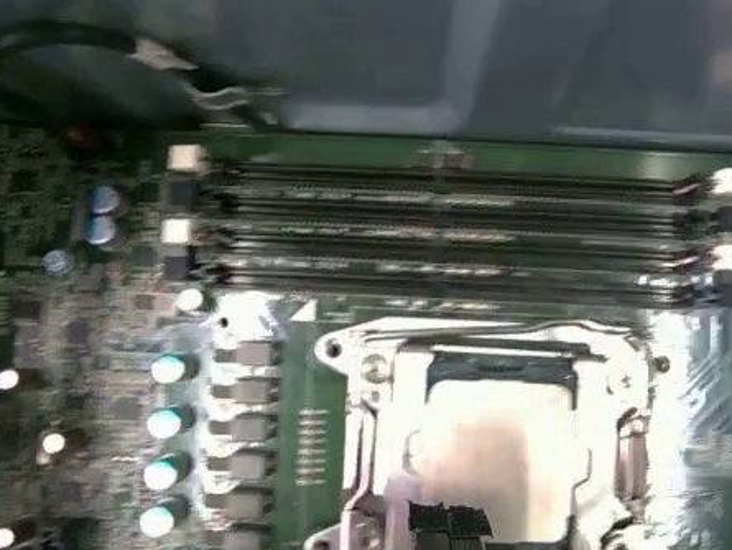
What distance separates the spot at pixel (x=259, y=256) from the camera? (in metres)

0.194 metres

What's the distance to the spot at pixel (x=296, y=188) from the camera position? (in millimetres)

196 millimetres

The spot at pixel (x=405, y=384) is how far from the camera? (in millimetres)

183 millimetres

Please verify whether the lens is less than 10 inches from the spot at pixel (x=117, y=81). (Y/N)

Y

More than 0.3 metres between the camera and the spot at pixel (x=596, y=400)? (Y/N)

N

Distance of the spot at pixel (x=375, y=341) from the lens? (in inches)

7.4 inches

